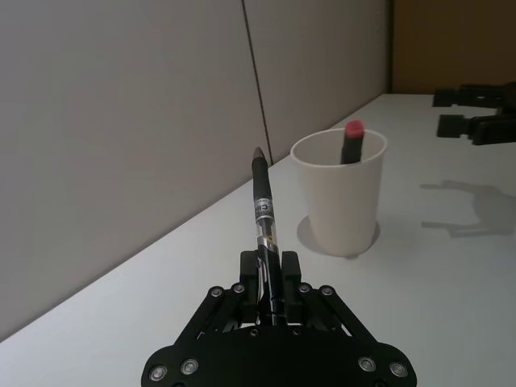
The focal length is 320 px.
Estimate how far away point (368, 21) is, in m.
0.682
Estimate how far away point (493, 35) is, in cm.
60.2
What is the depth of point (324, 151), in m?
0.344
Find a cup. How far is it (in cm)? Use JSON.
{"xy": [343, 201], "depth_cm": 28.7}
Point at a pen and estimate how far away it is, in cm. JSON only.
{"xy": [264, 216], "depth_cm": 19.3}
